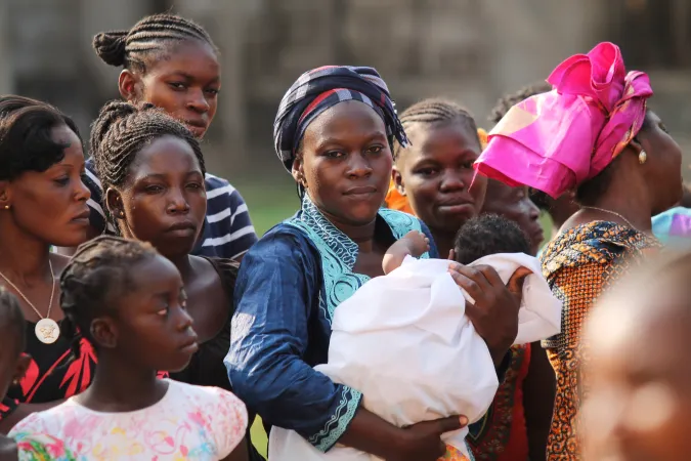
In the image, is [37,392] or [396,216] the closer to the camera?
[37,392]

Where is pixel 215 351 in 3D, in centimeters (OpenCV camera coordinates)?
(-42, 39, 663)

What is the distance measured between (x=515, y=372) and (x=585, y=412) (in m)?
4.77

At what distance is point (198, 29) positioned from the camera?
9.27 meters

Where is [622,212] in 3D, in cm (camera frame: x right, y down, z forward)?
(100, -6, 743)

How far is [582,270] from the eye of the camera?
22.9ft

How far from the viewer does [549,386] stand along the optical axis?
809cm

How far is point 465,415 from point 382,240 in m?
1.18

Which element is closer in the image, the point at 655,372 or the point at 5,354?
the point at 655,372

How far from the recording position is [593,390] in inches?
132

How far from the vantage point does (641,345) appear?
9.71ft

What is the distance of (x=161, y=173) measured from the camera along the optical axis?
6712 mm

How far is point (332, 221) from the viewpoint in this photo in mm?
6810

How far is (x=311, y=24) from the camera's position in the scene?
128 ft

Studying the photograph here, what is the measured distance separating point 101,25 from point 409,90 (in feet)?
19.3

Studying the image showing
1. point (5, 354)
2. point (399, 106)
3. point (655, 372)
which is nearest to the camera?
point (655, 372)

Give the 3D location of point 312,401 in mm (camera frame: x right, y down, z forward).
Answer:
(-93, 482, 5860)

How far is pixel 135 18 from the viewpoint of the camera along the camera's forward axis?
127 feet

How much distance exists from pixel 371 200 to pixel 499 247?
0.68 meters

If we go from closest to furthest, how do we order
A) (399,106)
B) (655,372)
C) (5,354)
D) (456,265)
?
1. (655,372)
2. (5,354)
3. (456,265)
4. (399,106)

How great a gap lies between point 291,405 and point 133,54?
349cm

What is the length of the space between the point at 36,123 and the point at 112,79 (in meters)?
32.2

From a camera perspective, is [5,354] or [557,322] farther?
[557,322]
